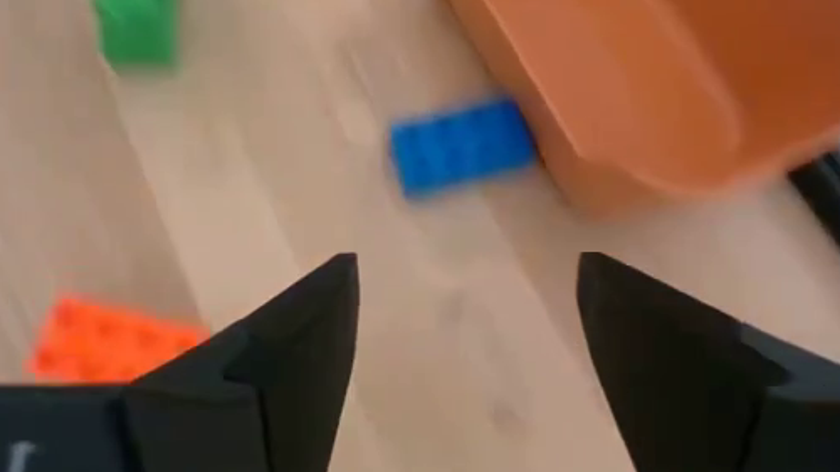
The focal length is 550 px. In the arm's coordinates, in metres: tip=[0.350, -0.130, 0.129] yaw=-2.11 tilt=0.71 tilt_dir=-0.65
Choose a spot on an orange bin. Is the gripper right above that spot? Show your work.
Orange bin: at (689, 54)
Spot straight below the gripper: (408, 331)
Error right in the image ≈ 0.157 m
Error up in the image ≈ 0.151 m
Image right, in the arm's axes = (cos(yaw), sin(yaw)) = (cos(-2.11), sin(-2.11)) = (-0.513, -0.858)
Image up, in the arm's axes = (-sin(yaw), cos(yaw)) = (0.858, -0.513)
Move = error right × image right + error up × image up = 0.157 × (-0.513, -0.858) + 0.151 × (0.858, -0.513) = (0.049, -0.212) m
Goal = tip + move = (0.350, -0.130) + (0.049, -0.212) = (0.399, -0.342) m
Length of the move = √(0.049² + (-0.212)²) = 0.218 m
Lined up (within 0.02 m)? 0.218 ≥ 0.02, so no
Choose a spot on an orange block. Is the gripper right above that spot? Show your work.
Orange block: at (103, 345)
Spot straight below the gripper: (408, 331)
Error right in the image ≈ -0.117 m
Error up in the image ≈ -0.008 m
Image right, in the arm's axes = (cos(yaw), sin(yaw)) = (cos(-2.11), sin(-2.11)) = (-0.513, -0.858)
Image up, in the arm's axes = (-sin(yaw), cos(yaw)) = (0.858, -0.513)
Move = error right × image right + error up × image up = -0.117 × (-0.513, -0.858) + (-0.008) × (0.858, -0.513) = (0.053, 0.104) m
Goal = tip + move = (0.350, -0.130) + (0.053, 0.104) = (0.403, -0.026) m
Length of the move = √(0.053² + 0.104²) = 0.117 m
Lined up (within 0.02 m)? 0.117 ≥ 0.02, so no
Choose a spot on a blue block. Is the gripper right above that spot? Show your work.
Blue block: at (454, 146)
Spot straight below the gripper: (408, 331)
Error right in the image ≈ 0.019 m
Error up in the image ≈ 0.080 m
Image right, in the arm's axes = (cos(yaw), sin(yaw)) = (cos(-2.11), sin(-2.11)) = (-0.513, -0.858)
Image up, in the arm's axes = (-sin(yaw), cos(yaw)) = (0.858, -0.513)
Move = error right × image right + error up × image up = 0.019 × (-0.513, -0.858) + 0.080 × (0.858, -0.513) = (0.059, -0.057) m
Goal = tip + move = (0.350, -0.130) + (0.059, -0.057) = (0.409, -0.187) m
Length of the move = √(0.059² + (-0.057)²) = 0.082 m
Lined up (within 0.02 m)? 0.082 ≥ 0.02, so no
